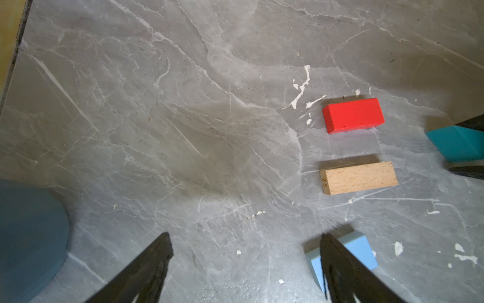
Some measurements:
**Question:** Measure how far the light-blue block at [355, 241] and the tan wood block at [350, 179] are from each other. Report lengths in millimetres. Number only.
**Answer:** 56

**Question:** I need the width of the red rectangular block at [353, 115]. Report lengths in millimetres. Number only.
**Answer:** 31

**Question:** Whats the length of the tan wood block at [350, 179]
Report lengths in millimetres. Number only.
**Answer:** 76

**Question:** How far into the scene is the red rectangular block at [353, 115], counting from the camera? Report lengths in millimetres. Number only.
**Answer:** 190

